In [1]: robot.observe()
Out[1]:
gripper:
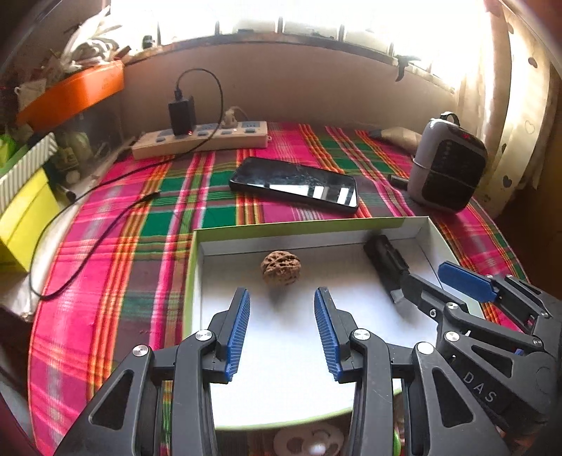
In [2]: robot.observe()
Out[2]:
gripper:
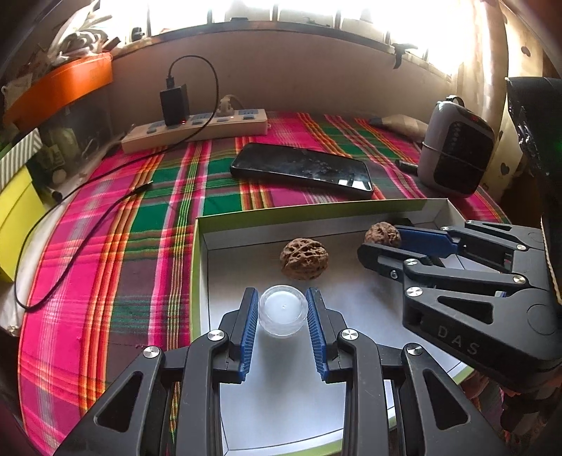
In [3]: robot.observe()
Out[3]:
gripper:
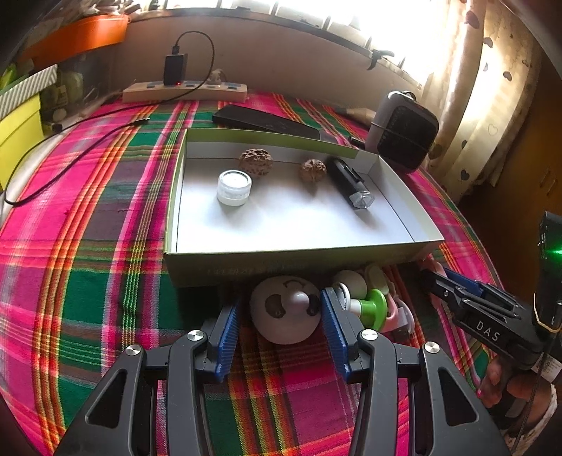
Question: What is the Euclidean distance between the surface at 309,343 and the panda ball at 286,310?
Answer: That's roughly 3.3 cm.

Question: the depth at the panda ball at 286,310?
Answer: Looks like 10.8 cm.

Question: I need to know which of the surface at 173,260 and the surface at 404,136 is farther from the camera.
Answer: The surface at 404,136 lies farther out.

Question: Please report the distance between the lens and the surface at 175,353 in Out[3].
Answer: About 6.5 cm from the camera.

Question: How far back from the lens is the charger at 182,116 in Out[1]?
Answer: I'd estimate 30.1 cm.

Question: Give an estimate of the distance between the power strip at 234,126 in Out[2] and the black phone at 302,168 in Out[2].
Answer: It's about 14.9 cm.

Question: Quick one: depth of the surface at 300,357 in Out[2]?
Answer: 11.5 cm or so.

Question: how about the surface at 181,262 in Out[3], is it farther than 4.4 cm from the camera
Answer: yep

